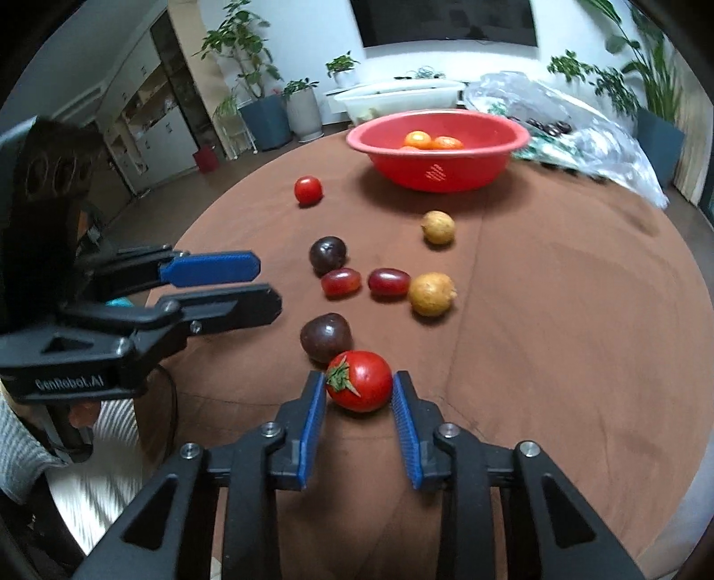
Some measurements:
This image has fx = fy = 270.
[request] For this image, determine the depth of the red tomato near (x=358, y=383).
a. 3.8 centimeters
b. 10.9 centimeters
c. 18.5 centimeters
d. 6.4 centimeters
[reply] b. 10.9 centimeters
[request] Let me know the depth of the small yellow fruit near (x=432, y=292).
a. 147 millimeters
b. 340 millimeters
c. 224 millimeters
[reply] a. 147 millimeters
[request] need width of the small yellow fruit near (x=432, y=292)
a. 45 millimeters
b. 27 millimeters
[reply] b. 27 millimeters
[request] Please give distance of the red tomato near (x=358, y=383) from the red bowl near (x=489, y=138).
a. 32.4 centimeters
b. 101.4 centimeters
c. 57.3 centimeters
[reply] a. 32.4 centimeters
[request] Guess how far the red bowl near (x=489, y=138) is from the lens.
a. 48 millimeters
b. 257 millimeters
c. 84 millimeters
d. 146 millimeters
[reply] b. 257 millimeters
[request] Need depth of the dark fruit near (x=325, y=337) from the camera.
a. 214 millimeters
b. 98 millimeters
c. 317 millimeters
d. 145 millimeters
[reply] d. 145 millimeters
